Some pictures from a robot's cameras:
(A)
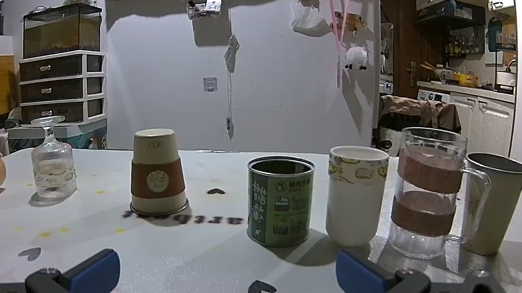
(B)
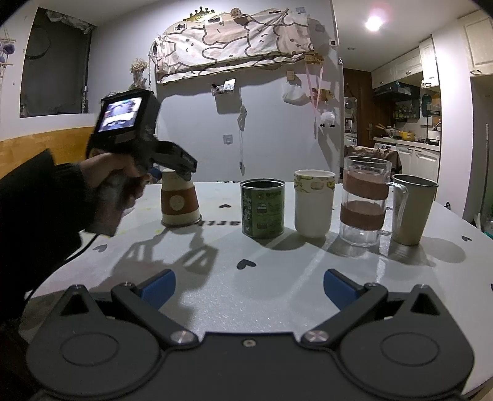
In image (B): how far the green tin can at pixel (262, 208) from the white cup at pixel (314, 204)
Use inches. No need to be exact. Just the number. 3
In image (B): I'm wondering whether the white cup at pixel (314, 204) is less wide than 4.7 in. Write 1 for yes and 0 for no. 1
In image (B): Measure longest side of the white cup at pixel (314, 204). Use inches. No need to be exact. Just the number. 4
